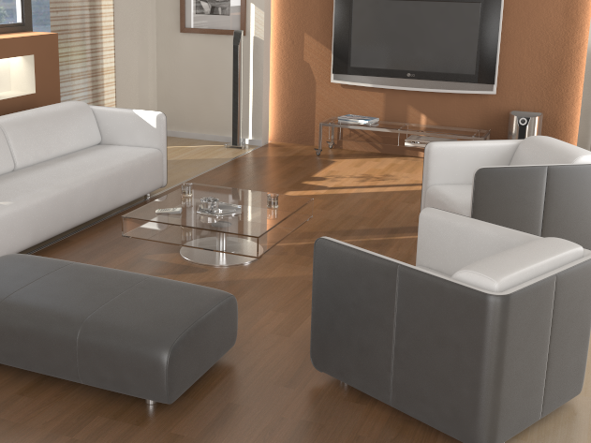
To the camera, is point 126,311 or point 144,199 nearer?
point 126,311

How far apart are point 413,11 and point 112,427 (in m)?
5.52

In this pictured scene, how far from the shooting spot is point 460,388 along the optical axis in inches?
123

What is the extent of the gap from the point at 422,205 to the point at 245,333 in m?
1.97

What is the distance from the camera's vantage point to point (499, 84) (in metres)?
7.69

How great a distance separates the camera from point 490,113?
7797 millimetres

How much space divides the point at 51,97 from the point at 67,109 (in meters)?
0.72

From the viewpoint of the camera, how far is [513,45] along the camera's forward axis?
7558 mm

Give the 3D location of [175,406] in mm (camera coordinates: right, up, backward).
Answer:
(-496, -759, -3459)

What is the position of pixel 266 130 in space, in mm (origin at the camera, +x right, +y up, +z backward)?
(-300, 937, -8513)

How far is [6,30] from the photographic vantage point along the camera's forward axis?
6.71 metres

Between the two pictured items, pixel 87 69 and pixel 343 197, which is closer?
pixel 343 197

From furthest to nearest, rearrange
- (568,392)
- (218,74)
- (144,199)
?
(218,74) > (144,199) > (568,392)

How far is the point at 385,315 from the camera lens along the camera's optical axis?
11.0ft

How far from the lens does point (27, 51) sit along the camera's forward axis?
6.55 metres

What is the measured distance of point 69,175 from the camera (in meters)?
5.52

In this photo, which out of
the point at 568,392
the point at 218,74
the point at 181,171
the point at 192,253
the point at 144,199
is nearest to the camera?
the point at 568,392

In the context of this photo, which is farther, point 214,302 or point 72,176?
point 72,176

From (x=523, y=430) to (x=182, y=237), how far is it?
2.41m

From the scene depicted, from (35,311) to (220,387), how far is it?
0.86 meters

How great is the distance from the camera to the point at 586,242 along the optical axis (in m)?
5.16

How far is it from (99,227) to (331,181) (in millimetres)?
2212

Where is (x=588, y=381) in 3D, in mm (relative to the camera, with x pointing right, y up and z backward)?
(1300, -708, -3796)
